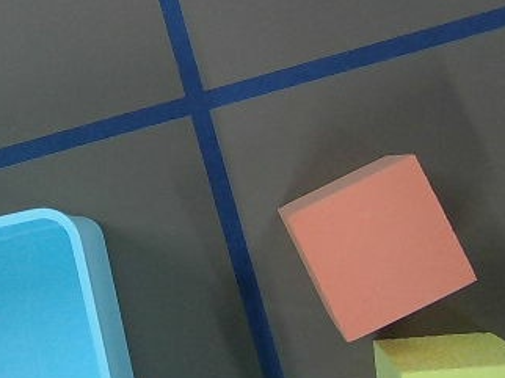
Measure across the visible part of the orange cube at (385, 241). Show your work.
Actual size ≈ 6.4 cm
Endpoints: (310, 279), (444, 212)
Size in the image = √((444 − 310)² + (279 − 212)²) = 150 px
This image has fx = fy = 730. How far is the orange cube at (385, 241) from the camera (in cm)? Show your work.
Distance from the camera = focal length × actual size ÷ size in the image = 730 × 6.4 ÷ 150 = 31.1 cm
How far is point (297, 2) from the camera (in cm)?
37.9
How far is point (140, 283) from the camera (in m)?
0.375
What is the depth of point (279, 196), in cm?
37.4
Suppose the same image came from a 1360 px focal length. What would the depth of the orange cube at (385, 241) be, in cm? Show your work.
Distance from the camera = focal length × actual size ÷ size in the image = 1360 × 6.4 ÷ 150 = 58.0 cm
